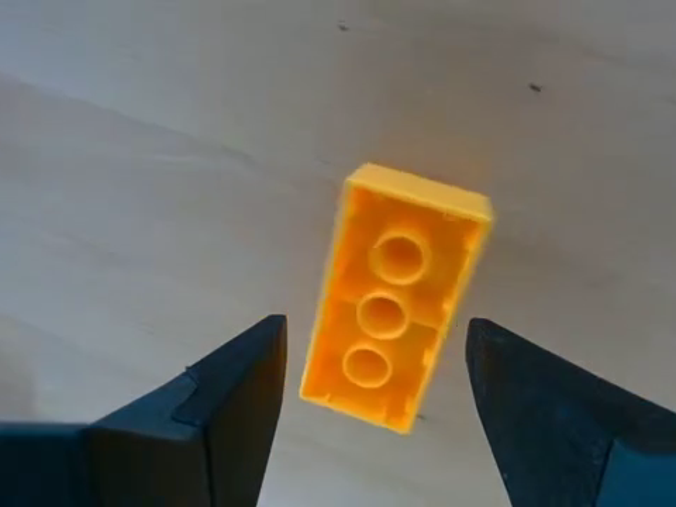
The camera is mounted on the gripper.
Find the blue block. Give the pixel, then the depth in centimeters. Not in the image
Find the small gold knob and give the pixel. No small gold knob visible
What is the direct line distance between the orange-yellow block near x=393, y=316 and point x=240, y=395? About 4.1 centimeters
